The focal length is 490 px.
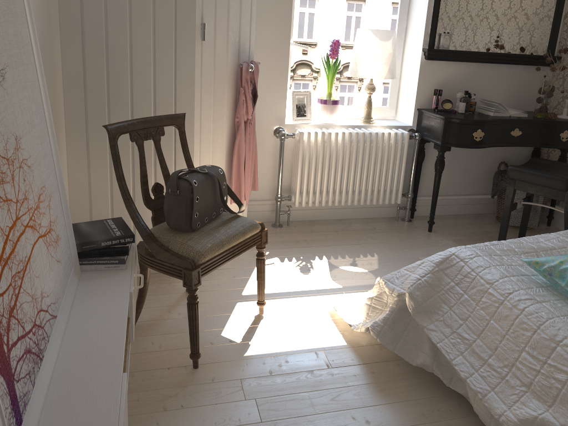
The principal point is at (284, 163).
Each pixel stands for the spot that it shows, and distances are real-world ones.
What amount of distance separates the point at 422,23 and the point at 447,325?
7.46 feet

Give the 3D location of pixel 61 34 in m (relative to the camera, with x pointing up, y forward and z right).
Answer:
(0.59, 2.23, -1.01)

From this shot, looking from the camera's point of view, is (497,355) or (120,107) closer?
(497,355)

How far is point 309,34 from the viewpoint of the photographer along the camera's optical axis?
3424 millimetres

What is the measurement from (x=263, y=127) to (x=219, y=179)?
3.95 ft

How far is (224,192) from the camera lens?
2150mm

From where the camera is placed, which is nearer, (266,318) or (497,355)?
(497,355)

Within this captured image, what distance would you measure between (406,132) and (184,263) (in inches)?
80.7

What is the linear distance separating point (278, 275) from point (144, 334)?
0.82 metres

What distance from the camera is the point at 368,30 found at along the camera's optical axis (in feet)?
10.7

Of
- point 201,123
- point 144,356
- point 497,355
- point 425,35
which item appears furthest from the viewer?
point 425,35

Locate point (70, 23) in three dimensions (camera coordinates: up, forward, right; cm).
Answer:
(64, 222, -97)

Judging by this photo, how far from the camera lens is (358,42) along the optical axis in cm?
332

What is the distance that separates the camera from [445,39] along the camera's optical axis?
337cm

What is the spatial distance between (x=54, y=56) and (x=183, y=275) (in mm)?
1098

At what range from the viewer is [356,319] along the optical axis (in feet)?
7.21

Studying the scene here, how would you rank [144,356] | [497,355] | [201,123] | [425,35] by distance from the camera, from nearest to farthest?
[497,355] < [144,356] < [201,123] < [425,35]

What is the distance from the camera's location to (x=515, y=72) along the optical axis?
3631mm

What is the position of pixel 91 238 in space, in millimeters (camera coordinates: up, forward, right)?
(-262, 1707, -670)

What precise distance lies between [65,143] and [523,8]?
10.4ft

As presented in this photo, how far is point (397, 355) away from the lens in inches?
81.2

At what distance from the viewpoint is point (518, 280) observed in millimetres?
1693

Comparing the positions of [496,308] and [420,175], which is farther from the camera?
[420,175]
